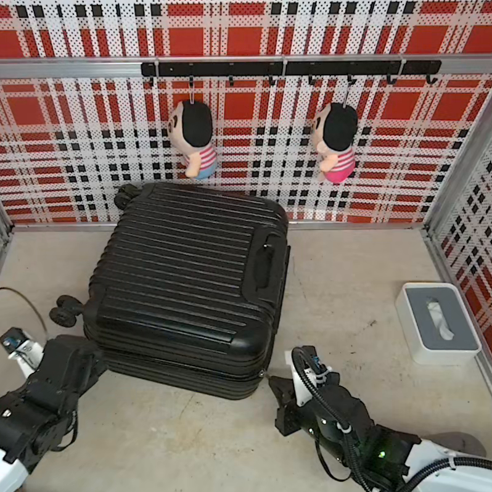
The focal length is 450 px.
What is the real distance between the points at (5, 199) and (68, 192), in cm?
16.8
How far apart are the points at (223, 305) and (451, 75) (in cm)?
69.4
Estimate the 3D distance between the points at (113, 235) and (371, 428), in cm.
59.5
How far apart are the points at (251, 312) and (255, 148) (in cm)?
48.2
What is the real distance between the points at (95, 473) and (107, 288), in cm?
34.1
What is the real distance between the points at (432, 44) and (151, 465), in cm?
98.9
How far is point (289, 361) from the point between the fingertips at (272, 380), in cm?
9.2
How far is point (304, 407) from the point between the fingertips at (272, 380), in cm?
11.2
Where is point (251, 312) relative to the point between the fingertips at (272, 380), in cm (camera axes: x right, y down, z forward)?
-4.0, -12.4, -1.0
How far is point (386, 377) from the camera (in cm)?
95.0
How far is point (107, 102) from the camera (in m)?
1.00
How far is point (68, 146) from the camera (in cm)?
109.5
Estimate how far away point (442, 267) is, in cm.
118.9
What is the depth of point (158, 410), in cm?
90.9
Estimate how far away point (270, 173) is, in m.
1.18
